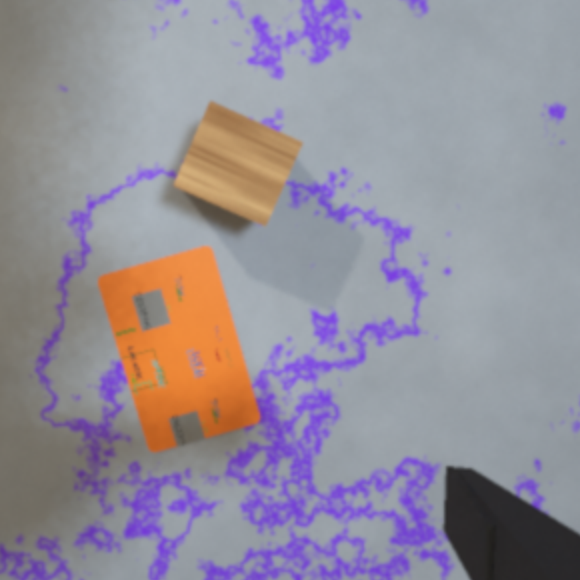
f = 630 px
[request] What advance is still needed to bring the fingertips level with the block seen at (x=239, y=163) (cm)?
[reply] 11.2 cm.
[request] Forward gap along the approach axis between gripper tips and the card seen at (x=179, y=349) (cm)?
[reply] 15.3 cm.
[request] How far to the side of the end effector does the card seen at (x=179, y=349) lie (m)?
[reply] Left 0.022 m.
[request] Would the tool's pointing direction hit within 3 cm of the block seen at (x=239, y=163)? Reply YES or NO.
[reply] NO.
